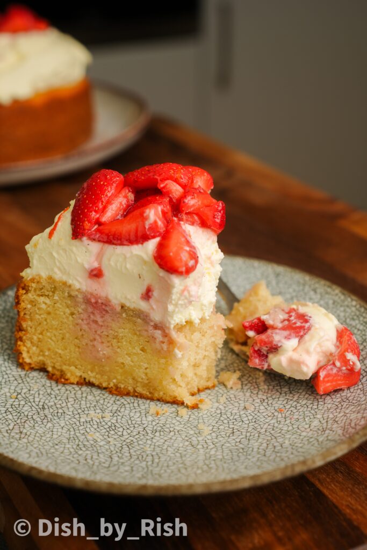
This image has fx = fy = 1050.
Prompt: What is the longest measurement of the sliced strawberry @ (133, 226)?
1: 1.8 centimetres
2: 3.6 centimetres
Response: 2: 3.6 centimetres

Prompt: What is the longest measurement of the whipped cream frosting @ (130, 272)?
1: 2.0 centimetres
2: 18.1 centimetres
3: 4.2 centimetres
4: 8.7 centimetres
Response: 4: 8.7 centimetres

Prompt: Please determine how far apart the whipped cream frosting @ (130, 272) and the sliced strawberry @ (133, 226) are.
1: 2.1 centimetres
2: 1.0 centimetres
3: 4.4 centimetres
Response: 1: 2.1 centimetres

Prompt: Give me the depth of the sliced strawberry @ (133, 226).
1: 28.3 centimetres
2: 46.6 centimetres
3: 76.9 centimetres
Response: 2: 46.6 centimetres

